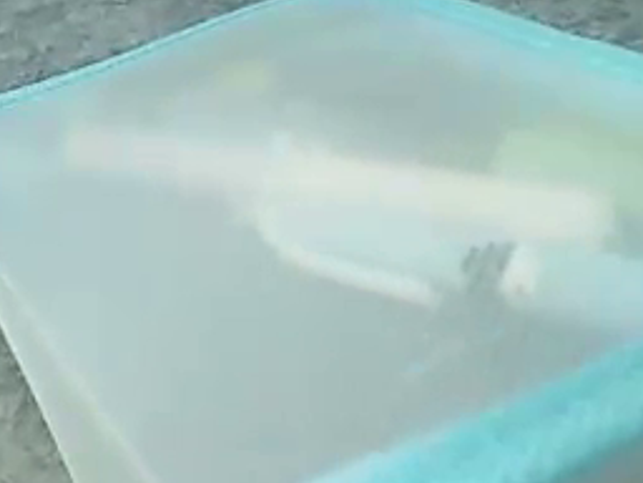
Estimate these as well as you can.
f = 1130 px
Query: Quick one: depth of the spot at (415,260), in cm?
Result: 20.2 cm
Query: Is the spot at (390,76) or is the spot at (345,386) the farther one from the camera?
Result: the spot at (390,76)
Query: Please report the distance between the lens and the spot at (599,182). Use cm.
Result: 20.7 cm
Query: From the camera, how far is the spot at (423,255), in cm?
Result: 20.3 cm
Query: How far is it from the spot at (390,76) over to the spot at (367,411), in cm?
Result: 8.9 cm
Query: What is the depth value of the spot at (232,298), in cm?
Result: 20.0 cm
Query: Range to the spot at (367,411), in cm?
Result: 18.3 cm
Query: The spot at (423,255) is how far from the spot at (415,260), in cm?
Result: 0.2 cm
